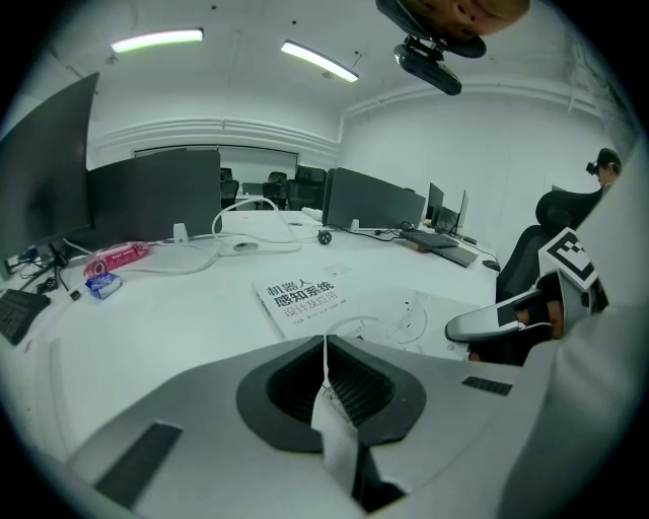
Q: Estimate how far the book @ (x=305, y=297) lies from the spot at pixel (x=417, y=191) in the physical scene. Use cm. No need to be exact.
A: 266 centimetres
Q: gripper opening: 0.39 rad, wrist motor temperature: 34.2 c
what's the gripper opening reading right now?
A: the gripper opening reads 0.39 rad.
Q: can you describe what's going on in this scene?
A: it's a wide fisheye view of a white office with a long white desk holding several monitors, some cables and other small items. a person wearing dark headgear is off to the right near a black chair, and part of another head shows at the top. the grey and black gripper fills the bottom of the view.
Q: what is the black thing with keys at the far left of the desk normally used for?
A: typing on a computer
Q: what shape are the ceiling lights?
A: they're long, thin bars.
